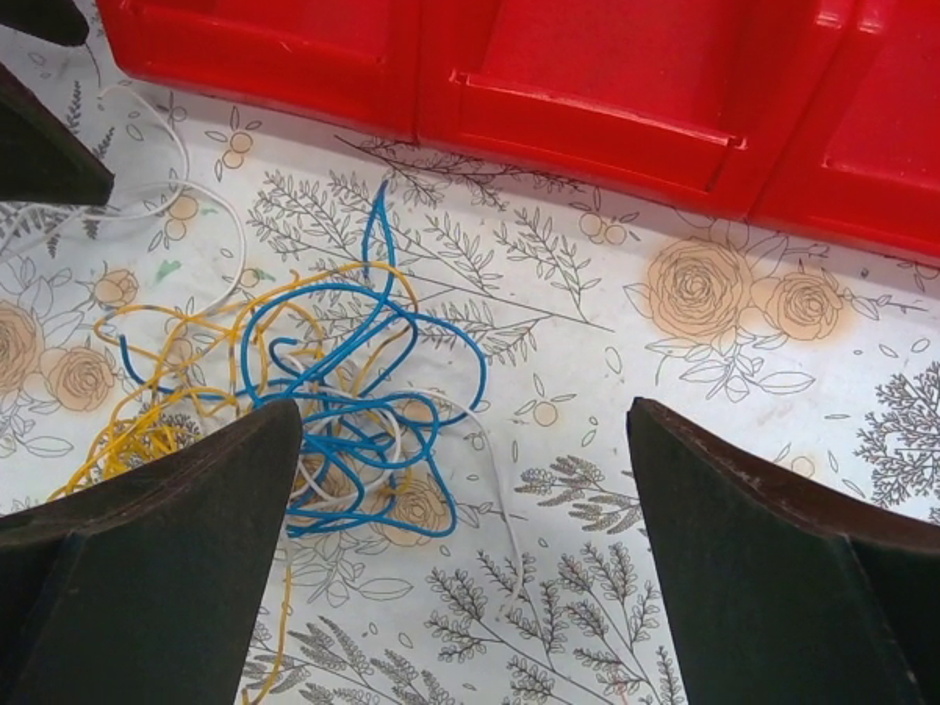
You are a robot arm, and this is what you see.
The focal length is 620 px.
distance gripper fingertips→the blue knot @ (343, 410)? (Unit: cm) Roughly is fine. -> Looks like 10 centimetres.
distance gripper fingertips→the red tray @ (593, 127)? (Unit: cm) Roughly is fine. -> Looks like 11 centimetres.
